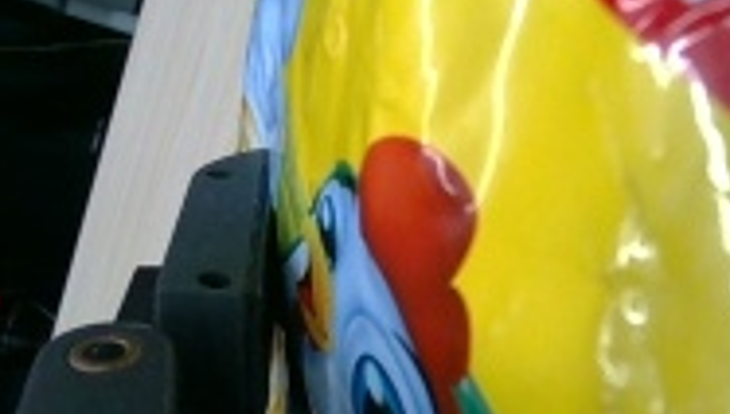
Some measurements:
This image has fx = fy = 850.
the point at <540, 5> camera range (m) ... 0.058
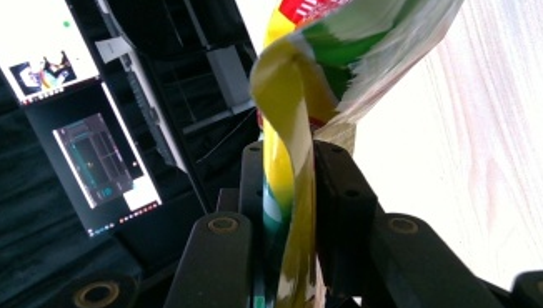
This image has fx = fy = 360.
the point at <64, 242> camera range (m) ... 1.996
